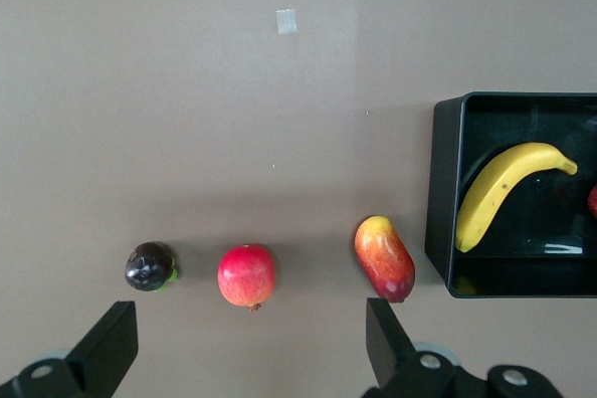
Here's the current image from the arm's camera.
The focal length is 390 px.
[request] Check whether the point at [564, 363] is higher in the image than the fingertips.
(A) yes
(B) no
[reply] B
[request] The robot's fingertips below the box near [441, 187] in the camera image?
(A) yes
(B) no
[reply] A
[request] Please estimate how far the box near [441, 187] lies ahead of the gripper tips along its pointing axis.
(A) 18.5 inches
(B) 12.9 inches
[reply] B
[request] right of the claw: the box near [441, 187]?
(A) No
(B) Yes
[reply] B
